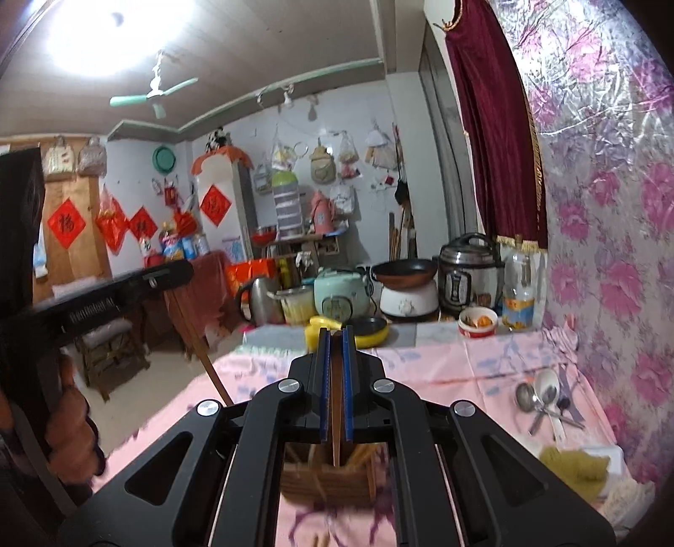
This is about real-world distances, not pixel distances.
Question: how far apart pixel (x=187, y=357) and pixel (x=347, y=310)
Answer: approx. 157.0 cm

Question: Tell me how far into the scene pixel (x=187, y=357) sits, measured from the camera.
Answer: approx. 173.0 cm

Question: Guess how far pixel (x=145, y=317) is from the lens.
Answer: approx. 189.2 cm

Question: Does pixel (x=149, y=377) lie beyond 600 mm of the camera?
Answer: yes

